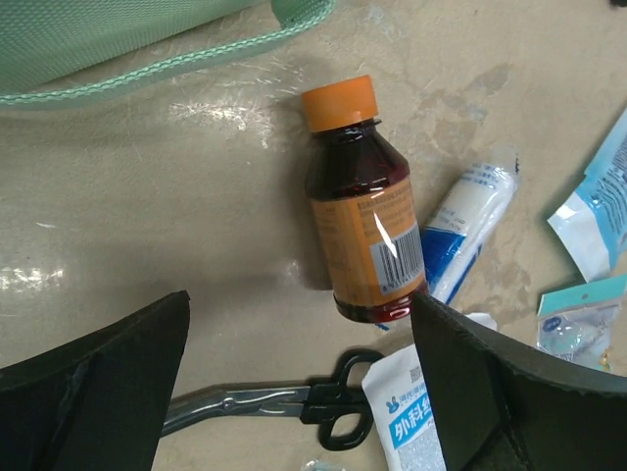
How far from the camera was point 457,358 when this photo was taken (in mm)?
101

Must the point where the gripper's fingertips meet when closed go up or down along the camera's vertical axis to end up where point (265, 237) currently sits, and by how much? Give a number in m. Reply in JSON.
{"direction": "up", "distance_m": 0.025}

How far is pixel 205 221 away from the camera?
0.16 m

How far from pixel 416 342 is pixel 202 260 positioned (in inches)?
3.75

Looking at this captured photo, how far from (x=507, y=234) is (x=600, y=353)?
14.4cm

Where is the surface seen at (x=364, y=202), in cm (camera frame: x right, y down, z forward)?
(1.7, -1.4, 14.6)

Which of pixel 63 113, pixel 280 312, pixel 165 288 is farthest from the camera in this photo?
pixel 280 312

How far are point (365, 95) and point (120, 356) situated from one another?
0.389 feet

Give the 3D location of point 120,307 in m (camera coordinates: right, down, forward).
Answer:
(-0.083, 0.028, 0.157)

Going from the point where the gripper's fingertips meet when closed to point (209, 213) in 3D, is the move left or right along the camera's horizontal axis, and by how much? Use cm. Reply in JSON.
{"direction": "left", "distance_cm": 3.9}

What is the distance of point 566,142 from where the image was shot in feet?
0.82

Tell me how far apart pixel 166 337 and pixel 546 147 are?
245 mm

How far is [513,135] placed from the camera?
0.747 ft

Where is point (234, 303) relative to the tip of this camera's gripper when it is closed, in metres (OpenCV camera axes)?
(-0.031, 0.006, 0.029)

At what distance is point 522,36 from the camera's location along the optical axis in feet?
0.70

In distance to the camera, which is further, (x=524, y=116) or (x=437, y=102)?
(x=524, y=116)

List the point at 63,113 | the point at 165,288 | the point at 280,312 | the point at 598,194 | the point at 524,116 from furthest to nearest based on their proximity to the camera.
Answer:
1. the point at 598,194
2. the point at 524,116
3. the point at 280,312
4. the point at 165,288
5. the point at 63,113

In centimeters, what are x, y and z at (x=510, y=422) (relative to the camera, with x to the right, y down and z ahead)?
(3.7, 3.6, 7.3)

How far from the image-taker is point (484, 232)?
0.19m

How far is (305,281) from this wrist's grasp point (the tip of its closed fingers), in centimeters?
4.2

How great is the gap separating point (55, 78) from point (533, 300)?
296 millimetres

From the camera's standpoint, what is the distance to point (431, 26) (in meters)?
0.19

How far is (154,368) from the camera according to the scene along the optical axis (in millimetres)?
114

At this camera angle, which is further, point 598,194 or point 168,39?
point 598,194

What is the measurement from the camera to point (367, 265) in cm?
15.5

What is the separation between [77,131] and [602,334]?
36.2 centimetres

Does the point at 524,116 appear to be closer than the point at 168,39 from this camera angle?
No
